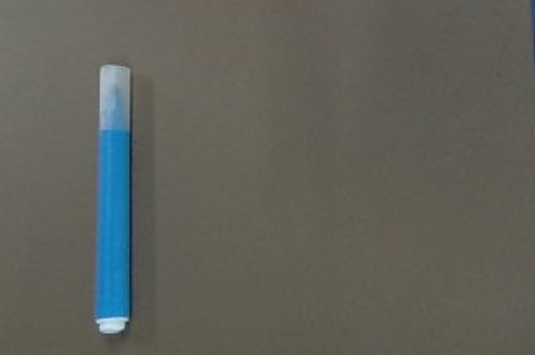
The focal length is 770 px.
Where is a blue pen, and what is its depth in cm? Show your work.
Location: (115, 78)
Edges: (112, 334), (117, 67)
Apparent size = sqrt((117 - 112)**2 + (334 - 67)**2) = 267 px
Real size ~ 13.1 cm
Distance = focal length * real size / apparent size = 770 * 13.1 / 267 = 37.8 cm
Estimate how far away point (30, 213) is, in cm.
38.9
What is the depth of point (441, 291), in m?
0.313
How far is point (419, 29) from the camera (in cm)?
34.8
